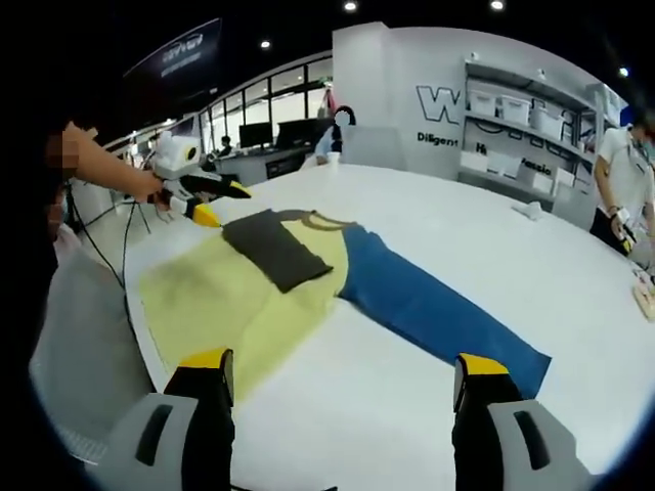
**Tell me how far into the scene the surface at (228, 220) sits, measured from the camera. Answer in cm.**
roughly 53.2 cm

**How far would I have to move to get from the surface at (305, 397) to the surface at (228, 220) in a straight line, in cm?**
roughly 50.5 cm

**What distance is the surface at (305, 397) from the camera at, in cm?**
roughly 17.2 cm

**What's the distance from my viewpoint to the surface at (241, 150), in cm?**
roughly 248.2 cm

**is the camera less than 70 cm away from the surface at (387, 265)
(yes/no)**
yes

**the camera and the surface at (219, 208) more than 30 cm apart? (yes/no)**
yes

